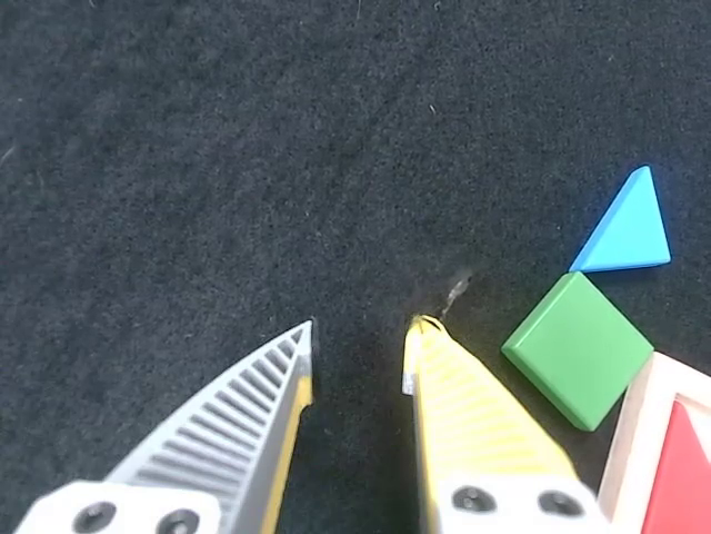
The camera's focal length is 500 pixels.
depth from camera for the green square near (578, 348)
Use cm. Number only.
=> 15.2
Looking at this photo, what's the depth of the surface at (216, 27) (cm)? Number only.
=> 16.0
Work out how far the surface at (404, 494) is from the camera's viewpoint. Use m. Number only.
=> 0.143
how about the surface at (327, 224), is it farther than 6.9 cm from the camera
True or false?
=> true
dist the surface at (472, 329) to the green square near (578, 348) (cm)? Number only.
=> 3.1
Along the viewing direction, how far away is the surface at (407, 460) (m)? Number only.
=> 0.145
